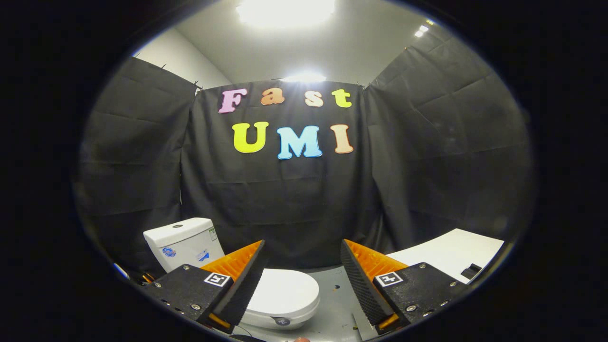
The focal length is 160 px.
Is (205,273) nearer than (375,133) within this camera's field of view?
Yes

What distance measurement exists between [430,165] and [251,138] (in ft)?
4.12

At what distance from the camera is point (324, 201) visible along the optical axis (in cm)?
113.3

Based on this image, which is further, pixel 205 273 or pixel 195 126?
pixel 195 126

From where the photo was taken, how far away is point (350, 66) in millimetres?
2032

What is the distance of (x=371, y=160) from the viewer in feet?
3.77

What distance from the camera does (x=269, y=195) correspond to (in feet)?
3.58

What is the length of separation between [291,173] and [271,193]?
22.2cm

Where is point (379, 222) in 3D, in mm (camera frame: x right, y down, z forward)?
(522, 379, 1009)

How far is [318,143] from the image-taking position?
3.956 ft

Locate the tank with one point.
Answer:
(183, 242)

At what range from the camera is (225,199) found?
3.420 feet

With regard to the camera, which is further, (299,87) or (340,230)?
(299,87)

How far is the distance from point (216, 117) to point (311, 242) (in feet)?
4.82

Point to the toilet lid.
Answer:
[284, 292]

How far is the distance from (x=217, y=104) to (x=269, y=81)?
59.1cm

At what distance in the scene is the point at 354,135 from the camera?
1.25 metres

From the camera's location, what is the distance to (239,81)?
2.50 meters

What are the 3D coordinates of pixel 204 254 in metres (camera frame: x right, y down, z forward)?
(-0.407, 0.347, 0.435)
